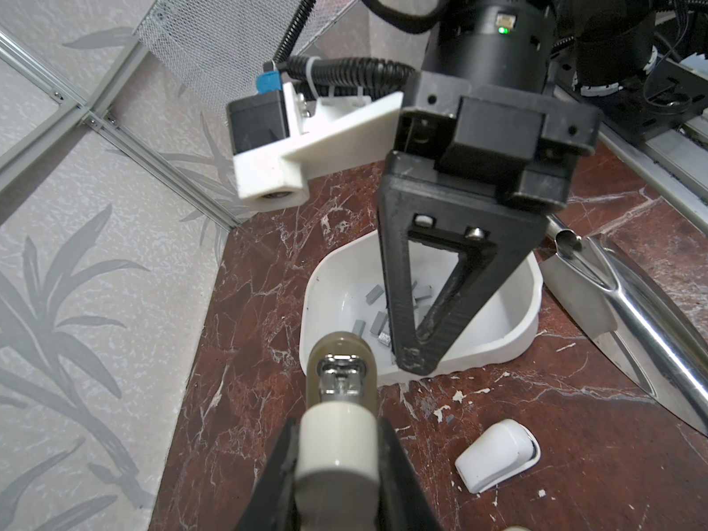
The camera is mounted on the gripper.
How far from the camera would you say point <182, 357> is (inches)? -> 23.8 in
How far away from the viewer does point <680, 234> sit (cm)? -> 25.6 cm
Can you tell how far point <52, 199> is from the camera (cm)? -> 51.3 cm
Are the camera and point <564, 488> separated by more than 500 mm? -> no
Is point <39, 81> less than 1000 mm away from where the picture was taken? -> yes
